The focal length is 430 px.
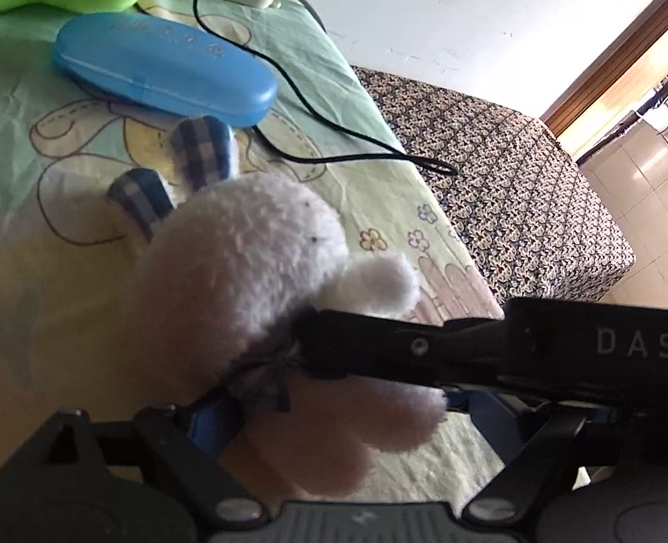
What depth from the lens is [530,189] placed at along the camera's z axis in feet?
2.447

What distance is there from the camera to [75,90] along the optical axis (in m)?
0.211

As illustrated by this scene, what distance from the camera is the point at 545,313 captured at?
8.4cm

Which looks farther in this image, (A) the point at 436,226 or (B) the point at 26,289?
(A) the point at 436,226

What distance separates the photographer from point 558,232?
2.338 ft

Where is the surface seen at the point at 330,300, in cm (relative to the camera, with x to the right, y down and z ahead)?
(-0.1, 0.9, 13.0)

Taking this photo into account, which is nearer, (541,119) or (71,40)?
(71,40)

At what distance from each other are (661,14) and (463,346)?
50.00 inches

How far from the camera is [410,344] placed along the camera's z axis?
109 mm

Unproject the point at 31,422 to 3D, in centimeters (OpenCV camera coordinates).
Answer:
(-11.2, 5.4, 12.3)

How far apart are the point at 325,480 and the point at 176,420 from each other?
0.056 metres

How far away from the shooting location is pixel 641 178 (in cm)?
198.0

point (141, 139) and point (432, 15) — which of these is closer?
point (141, 139)

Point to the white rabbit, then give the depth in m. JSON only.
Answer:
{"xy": [250, 264], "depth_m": 0.126}

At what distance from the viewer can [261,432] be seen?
12.9 cm

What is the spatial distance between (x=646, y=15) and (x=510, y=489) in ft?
4.229

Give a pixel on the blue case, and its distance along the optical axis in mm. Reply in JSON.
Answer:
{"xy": [163, 67], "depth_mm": 221}

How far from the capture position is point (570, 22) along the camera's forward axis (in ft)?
2.468

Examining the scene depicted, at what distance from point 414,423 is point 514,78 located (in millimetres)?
993
